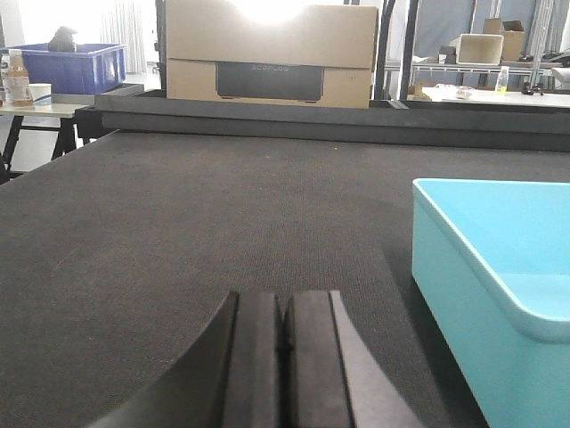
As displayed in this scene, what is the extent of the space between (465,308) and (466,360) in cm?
3.7

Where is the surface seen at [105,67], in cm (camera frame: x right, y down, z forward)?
(-63.5, -47.9, 167.1)

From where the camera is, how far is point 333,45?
970 millimetres

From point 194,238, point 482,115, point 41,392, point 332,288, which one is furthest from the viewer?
point 482,115

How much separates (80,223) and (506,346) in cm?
47.7

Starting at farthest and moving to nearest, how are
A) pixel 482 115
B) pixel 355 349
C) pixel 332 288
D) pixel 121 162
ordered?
1. pixel 482 115
2. pixel 121 162
3. pixel 332 288
4. pixel 355 349

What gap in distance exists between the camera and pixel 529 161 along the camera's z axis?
899 millimetres

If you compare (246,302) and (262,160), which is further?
(262,160)

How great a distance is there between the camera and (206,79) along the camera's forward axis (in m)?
0.997

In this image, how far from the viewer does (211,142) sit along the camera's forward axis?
37.67 inches

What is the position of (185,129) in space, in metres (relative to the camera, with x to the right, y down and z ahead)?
(-0.204, -0.149, 1.012)

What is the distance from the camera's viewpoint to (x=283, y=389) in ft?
0.247

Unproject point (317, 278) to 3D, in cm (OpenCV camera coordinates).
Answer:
(4.3, 8.4, 44.5)

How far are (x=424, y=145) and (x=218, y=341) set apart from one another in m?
0.986

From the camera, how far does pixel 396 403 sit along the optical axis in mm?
71

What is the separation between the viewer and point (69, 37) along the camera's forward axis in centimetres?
158.5

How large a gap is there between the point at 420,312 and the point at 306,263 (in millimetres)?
126

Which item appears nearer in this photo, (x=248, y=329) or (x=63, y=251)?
(x=248, y=329)

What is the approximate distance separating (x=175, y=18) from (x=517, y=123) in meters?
0.778

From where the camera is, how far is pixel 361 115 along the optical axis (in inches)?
38.60

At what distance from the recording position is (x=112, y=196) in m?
0.637

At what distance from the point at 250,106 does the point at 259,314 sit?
91.6 centimetres

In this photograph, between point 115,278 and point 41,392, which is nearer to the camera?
point 41,392
